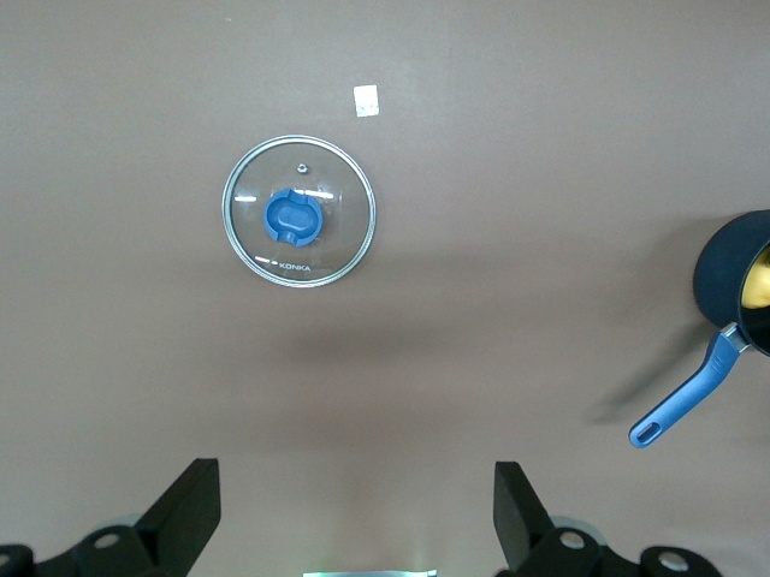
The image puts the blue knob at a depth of 20 in.
